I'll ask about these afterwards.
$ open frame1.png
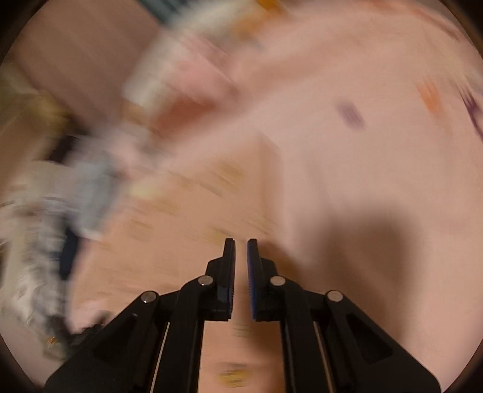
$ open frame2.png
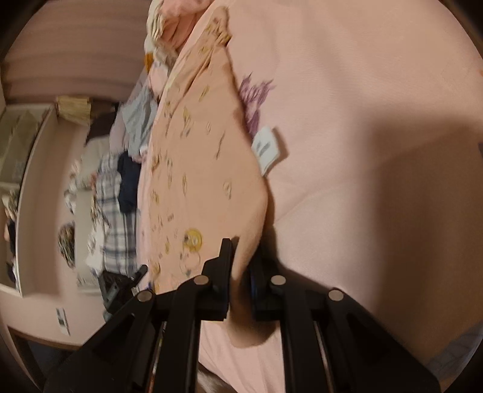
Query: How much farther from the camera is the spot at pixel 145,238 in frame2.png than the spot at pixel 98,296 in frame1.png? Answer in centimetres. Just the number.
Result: 23.7
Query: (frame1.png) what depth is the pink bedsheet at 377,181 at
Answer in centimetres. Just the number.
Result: 10.6
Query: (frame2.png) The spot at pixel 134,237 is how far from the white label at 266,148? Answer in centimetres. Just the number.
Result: 90.2
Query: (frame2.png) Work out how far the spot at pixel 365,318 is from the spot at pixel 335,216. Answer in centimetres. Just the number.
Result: 4.3
